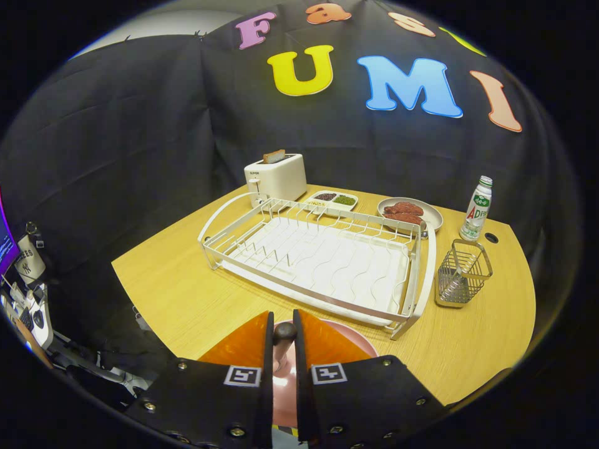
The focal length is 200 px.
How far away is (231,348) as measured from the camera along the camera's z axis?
3.23 inches

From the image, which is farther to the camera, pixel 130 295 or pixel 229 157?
pixel 229 157

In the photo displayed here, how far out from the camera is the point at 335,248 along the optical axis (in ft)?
1.46

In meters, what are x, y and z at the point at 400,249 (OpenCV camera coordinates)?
(0.221, 0.060, 0.406)

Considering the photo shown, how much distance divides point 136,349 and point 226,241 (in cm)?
97.9

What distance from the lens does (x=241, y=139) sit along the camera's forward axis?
919mm

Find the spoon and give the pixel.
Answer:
(284,340)

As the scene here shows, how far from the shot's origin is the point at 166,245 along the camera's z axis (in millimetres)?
529

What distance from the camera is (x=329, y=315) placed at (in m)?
0.29

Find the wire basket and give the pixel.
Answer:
[462, 274]

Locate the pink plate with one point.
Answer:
(357,342)

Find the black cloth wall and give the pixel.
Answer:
(126, 137)

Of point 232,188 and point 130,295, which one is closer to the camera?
point 130,295

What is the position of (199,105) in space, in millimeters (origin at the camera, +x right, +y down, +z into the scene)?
(-508, -745, 817)

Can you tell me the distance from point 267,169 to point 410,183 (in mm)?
511

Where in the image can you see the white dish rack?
(320,262)

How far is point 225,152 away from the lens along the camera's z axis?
1011mm

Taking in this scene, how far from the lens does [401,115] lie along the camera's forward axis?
55.0 centimetres

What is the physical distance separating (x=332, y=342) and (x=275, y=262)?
1.065 ft

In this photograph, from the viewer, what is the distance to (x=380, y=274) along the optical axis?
14.00 inches

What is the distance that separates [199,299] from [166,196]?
2.596ft

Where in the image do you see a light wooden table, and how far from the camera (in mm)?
(176, 293), 342 mm
